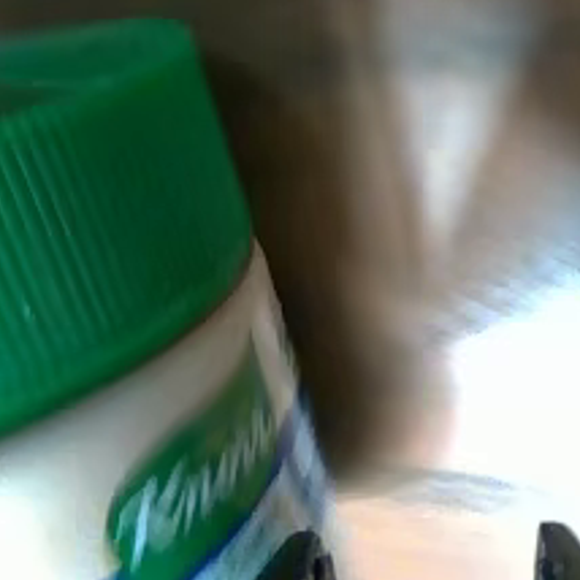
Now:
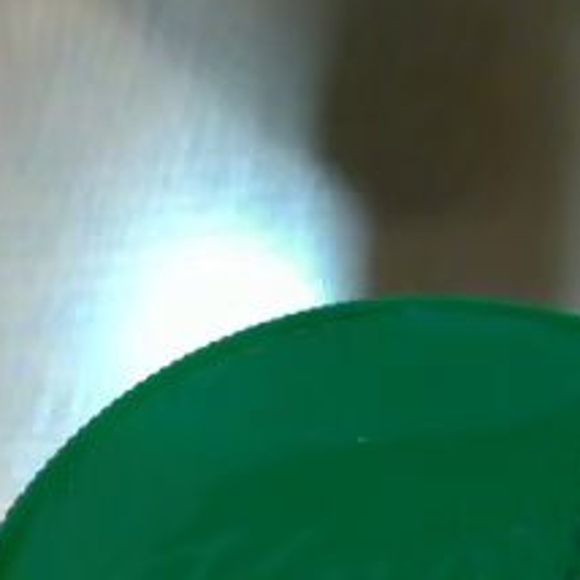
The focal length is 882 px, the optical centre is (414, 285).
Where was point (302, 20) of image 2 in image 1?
out of view
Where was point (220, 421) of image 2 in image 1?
moved
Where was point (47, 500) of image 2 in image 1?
on the gripper
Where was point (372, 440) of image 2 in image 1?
moved
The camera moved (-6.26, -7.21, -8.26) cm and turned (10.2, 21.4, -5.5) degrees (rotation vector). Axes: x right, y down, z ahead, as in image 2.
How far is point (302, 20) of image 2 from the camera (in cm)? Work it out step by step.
Same point in image 1: out of view, so can't triangulate
Depth by eye: about 14.9 cm
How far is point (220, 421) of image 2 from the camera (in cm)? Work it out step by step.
Same point in image 1: it moved, so can't triangulate
Depth by eye: about 6.7 cm
